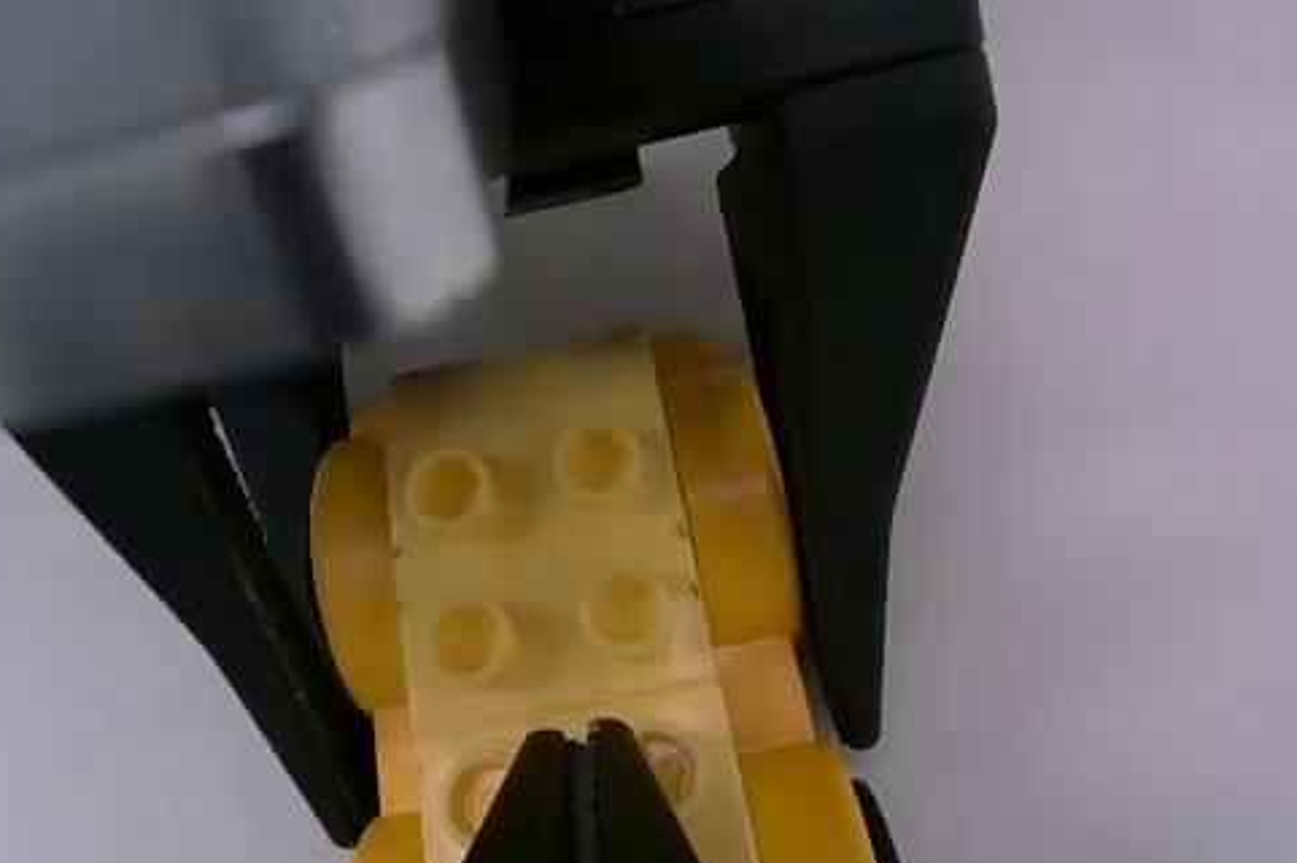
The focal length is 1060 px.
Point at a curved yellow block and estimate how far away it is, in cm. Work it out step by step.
Location: (349, 494)
Edges: (341, 443), (367, 709)
Apparent span = sqrt((367 - 341)^2 + (709 - 443)^2) = 267 px
True span: about 3.0 cm
Depth = focal length * true span / apparent span = 1060 * 3.0 / 267 = 11.9 cm
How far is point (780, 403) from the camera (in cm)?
10.8
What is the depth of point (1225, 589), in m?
0.138
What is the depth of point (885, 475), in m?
0.107
